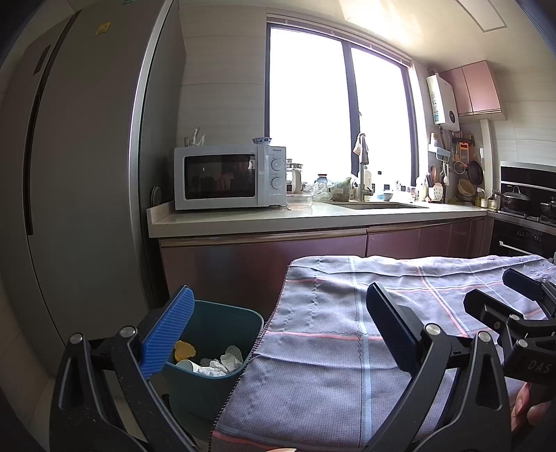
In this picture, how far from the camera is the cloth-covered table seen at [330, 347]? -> 22.0 centimeters.
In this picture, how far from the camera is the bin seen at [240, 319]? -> 39.0 centimeters.
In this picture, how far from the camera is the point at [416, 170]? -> 163.9 centimeters.
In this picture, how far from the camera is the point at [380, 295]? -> 9.2 centimeters.
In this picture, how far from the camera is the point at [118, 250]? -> 45.2 centimeters.
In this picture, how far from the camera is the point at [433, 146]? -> 141.9 centimeters.
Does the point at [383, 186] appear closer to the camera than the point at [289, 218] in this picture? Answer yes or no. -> No.
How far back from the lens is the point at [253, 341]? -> 38.6 centimeters.
